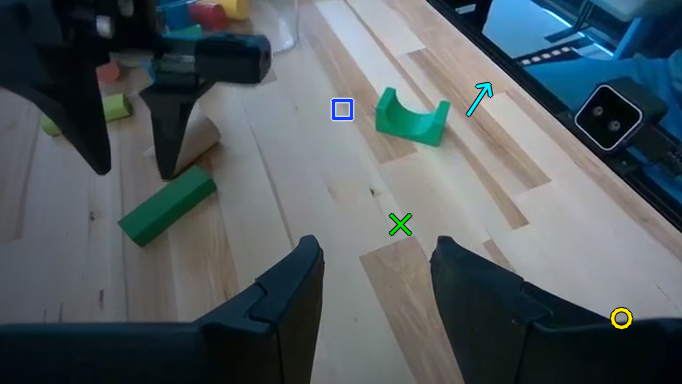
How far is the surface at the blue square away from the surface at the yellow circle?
10.8 inches
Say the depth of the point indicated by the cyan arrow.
14.1 inches
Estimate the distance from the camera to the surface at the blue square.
13.6 inches
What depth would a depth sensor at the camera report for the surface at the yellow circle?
8.8 inches
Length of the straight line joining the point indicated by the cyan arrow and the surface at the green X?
7.7 inches
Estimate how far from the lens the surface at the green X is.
10.6 inches
